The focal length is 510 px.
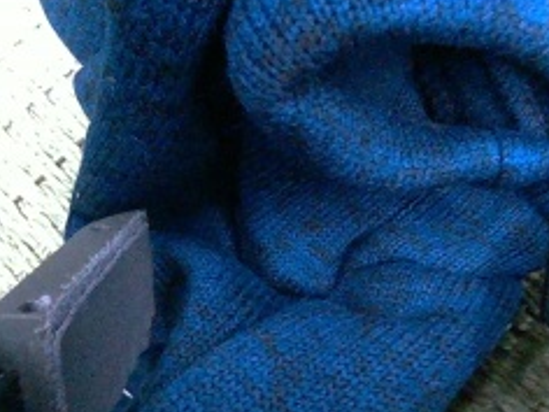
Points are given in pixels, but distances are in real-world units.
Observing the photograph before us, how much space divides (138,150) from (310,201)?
41 millimetres

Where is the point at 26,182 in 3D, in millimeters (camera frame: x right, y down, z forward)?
(-91, -9, 191)

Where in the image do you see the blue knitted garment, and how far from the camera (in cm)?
(359,161), 9.5 cm

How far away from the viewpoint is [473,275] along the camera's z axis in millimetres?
101

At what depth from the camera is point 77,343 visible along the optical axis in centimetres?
7.0

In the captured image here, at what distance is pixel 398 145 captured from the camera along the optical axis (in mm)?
95

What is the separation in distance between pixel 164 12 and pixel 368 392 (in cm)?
8.1

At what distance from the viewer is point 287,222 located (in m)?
0.12

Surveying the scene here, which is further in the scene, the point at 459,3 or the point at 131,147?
the point at 131,147

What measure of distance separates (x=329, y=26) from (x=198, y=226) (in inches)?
2.10

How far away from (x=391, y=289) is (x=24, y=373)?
7.1 centimetres

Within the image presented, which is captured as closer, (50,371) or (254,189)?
(50,371)

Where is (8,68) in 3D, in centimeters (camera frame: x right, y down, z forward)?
(-10.3, -5.3, 20.1)

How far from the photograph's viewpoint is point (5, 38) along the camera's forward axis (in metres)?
0.20

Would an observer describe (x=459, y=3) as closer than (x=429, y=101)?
Yes

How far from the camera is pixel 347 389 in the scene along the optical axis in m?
0.10

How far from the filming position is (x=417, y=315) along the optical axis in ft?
0.35

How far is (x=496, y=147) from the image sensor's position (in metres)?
0.09
